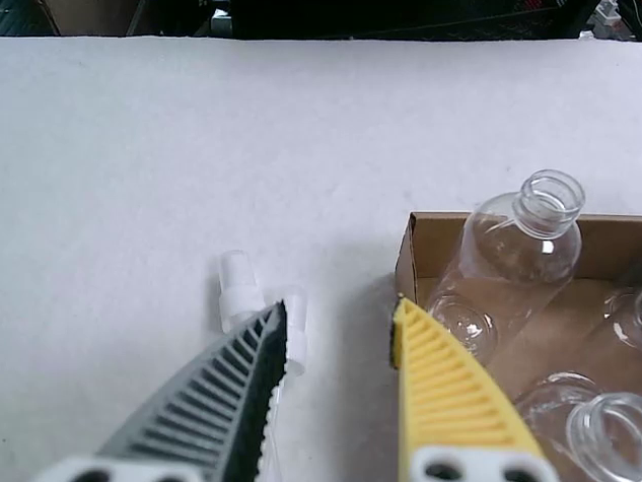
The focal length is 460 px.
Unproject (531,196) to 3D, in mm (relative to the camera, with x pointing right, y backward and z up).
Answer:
(73, -162, 16)

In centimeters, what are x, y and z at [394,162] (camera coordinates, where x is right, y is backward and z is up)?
(4.9, -31.1, 5.3)

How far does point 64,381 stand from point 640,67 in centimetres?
47.4

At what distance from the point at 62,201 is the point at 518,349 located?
10.77 inches

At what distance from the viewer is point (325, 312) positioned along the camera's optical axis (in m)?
0.25

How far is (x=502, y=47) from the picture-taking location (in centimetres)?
38.5

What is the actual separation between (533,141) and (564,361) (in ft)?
0.53

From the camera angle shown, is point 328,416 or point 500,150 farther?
point 500,150

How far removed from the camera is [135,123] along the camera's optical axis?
31.7 centimetres

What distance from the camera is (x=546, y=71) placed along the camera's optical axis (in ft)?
1.21

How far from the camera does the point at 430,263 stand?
247 mm

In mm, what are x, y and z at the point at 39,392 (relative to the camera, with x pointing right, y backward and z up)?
(-136, -220, -73)

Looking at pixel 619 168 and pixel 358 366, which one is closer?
pixel 358 366

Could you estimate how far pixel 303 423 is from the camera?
21.9 cm

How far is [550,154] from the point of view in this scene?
323mm

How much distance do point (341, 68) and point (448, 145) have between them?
4.21 inches

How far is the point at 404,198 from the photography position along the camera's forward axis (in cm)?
29.4

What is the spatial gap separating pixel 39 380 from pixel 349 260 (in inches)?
6.68

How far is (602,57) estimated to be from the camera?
386mm

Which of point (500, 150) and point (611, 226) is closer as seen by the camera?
point (611, 226)

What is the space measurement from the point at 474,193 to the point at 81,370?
24.8 centimetres
